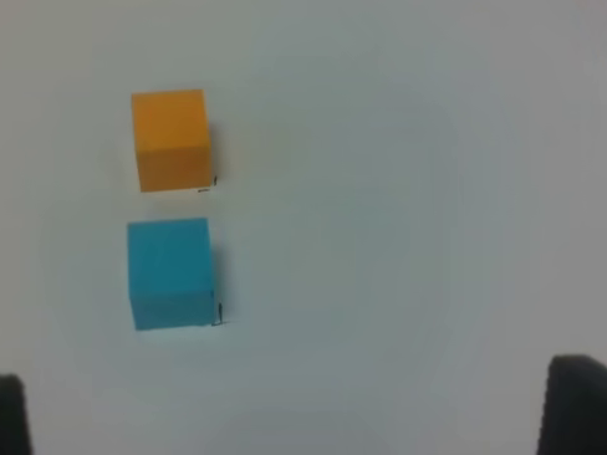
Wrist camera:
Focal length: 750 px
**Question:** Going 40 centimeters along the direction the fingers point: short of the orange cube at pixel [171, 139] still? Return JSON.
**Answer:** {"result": false}

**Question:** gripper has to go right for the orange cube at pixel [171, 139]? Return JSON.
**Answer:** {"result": false}

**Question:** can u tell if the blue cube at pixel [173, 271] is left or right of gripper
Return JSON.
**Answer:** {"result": "left"}

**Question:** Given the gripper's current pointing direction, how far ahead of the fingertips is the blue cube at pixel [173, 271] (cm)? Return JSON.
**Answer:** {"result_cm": 21.9}

